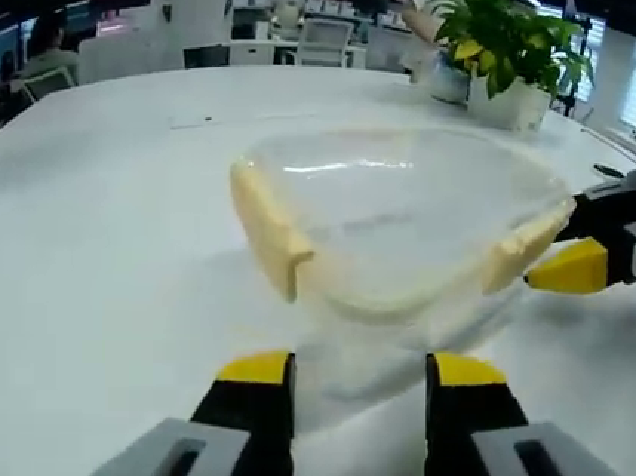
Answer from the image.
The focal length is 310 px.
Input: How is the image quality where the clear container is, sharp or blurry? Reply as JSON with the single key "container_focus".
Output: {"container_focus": "blurry"}
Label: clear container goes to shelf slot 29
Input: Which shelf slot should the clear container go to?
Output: The clear container should go to shelf slot 29.
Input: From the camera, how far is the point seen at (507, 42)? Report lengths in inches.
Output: 17.1
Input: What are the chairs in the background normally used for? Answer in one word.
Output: Sitting
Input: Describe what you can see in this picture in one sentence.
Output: A clear plastic container with pale yellow latches is above a white table in an office, with black and yellow gripper fingers in front of it, another gripper at the right, and green leafy plants and chairs behind.
